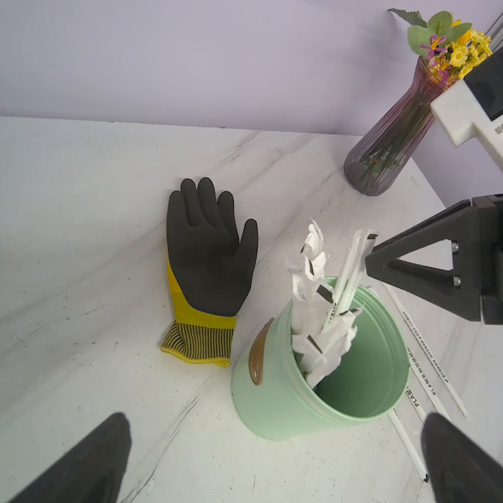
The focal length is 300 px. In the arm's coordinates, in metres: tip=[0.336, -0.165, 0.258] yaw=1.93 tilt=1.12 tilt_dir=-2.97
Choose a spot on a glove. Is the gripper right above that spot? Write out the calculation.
Glove: at (211, 260)
Going straight down, the gripper lands at: (184, 468)
Error right in the picture ~ -0.006 m (measured in the arm's xy plane; from this camera angle, the point appears right of the landing spot)
Error up in the picture ~ 0.203 m
Picture right, in the arm's axes = (cos(yaw), sin(yaw)) = (cos(1.93), sin(1.93)) = (-0.352, 0.936)
Picture up, in the arm's axes = (-sin(yaw), cos(yaw)) = (-0.936, -0.352)
Move = error right * picture right + error up * picture up = -0.006 * (-0.352, 0.936) + 0.203 * (-0.936, -0.352) = (-0.188, -0.077) m
New position = tip + move = (0.336, -0.165) + (-0.188, -0.077) = (0.148, -0.242) m
Length of the move = sqrt((-0.188)**2 + (-0.077)**2) = 0.203 m
Lined up (within 0.02 m)? 0.203 >= 0.02, so no
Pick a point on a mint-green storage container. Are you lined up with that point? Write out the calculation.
Mint-green storage container: at (279, 407)
Going straight down, the gripper lands at: (184, 468)
Error right in the picture ~ 0.054 m
Error up in the picture ~ 0.034 m
Picture right, in the arm's axes = (cos(yaw), sin(yaw)) = (cos(1.93), sin(1.93)) = (-0.352, 0.936)
Picture up, in the arm's axes = (-sin(yaw), cos(yaw)) = (-0.936, -0.352)
Move = error right * picture right + error up * picture up = 0.054 * (-0.352, 0.936) + 0.034 * (-0.936, -0.352) = (-0.051, 0.039) m
New position = tip + move = (0.336, -0.165) + (-0.051, 0.039) = (0.285, -0.126) m
Length of the move = sqrt((-0.051)**2 + 0.039**2) = 0.064 m
Lined up (within 0.02 m)? 0.064 >= 0.02, so no
